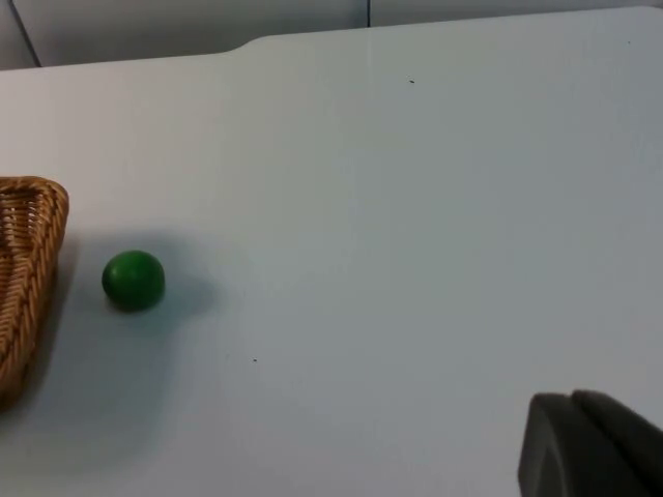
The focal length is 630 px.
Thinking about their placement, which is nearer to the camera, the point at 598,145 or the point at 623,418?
the point at 623,418

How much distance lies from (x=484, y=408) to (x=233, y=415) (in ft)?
0.531

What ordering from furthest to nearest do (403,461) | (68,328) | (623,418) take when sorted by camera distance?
(68,328) → (403,461) → (623,418)

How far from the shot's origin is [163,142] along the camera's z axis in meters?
0.610

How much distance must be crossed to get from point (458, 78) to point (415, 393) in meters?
0.379

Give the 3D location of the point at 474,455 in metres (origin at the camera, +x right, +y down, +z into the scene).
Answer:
(0.088, 0.115, 0.387)

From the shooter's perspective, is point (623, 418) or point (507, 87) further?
point (507, 87)

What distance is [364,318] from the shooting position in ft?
1.507

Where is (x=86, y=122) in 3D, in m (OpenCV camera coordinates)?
(-0.243, -0.144, 0.635)

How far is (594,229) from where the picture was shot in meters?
0.510

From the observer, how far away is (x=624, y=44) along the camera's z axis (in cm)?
69.0

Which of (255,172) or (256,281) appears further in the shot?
(255,172)

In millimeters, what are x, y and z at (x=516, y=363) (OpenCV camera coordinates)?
(126, 66, 429)

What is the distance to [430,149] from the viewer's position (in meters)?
0.585

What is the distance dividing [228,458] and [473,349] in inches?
7.06

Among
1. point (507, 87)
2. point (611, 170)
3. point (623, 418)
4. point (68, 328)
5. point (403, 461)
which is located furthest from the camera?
point (507, 87)

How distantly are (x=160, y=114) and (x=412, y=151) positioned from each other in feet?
0.849

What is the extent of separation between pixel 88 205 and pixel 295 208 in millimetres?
181

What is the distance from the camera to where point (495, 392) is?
41.4cm

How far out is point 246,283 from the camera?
19.18 inches

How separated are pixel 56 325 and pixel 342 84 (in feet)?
1.222

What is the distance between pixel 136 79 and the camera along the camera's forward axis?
2.244ft

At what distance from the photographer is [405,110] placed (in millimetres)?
628
